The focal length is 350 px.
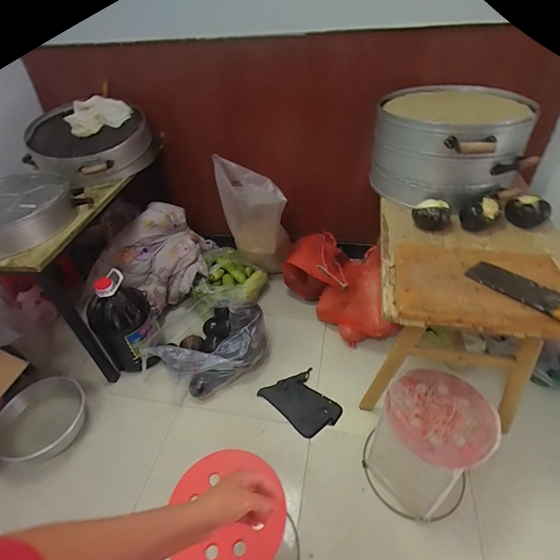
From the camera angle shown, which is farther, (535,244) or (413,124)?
(413,124)

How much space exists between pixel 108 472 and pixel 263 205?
1.352 m

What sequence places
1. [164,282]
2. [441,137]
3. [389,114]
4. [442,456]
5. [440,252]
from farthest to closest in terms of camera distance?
[164,282] > [389,114] > [441,137] > [440,252] > [442,456]

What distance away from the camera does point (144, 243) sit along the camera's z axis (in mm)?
1830

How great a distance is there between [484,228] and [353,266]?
67.4 cm

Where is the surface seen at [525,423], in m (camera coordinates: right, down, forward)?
(0.975, 0.570, 1.377)

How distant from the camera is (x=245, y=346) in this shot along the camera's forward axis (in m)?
1.564

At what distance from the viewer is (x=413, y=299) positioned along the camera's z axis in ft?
3.078

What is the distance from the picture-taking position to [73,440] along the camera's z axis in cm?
143.1

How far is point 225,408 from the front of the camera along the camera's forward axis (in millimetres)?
1523

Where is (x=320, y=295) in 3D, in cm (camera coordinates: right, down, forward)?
(21.8, 8.5, 188.7)

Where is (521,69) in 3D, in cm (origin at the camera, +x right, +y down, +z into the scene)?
(114.3, -99.9, 164.4)

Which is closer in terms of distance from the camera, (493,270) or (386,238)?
(493,270)

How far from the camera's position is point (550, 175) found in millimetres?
1614

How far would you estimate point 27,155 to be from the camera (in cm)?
165.5

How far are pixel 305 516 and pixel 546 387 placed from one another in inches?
44.90

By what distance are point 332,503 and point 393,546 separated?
0.734ft

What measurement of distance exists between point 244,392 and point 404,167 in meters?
1.166

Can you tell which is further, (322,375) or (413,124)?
(322,375)

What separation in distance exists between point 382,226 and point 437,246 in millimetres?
212

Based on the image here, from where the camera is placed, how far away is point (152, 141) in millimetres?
1950

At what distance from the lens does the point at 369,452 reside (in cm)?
127.3

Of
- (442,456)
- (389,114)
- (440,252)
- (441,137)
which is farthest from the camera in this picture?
(389,114)
